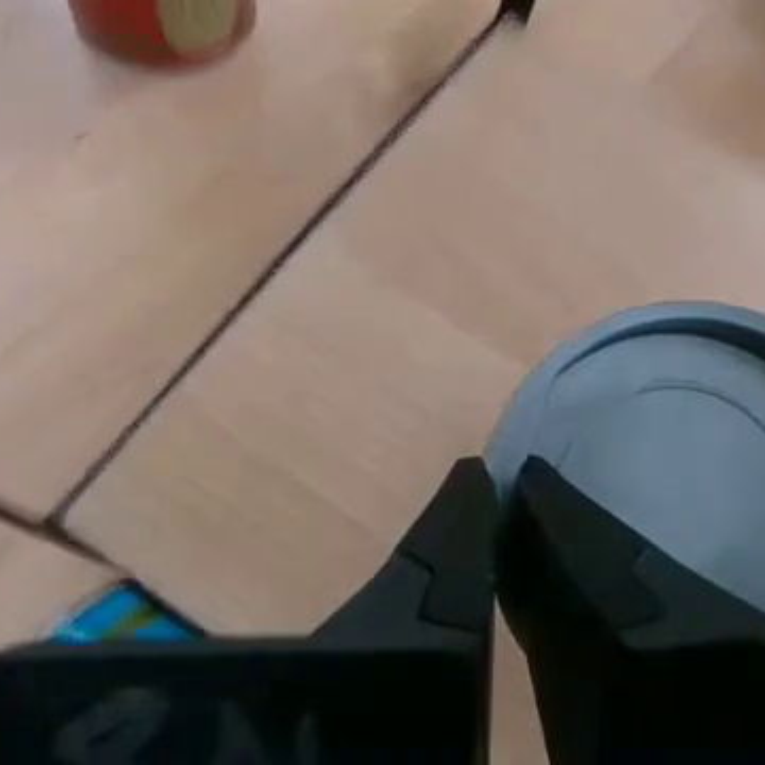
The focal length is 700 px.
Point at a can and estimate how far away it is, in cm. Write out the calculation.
Pixel: (160, 32)
Endpoints: (79, 32), (247, 32)
Size in pixels = 247 - 79 = 168 px
Actual size ~ 5.9 cm
Distance = focal length * actual size / size in pixels = 700 * 5.9 / 168 = 24.6 cm
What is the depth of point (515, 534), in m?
0.090
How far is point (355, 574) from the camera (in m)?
0.152
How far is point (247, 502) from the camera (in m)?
0.154
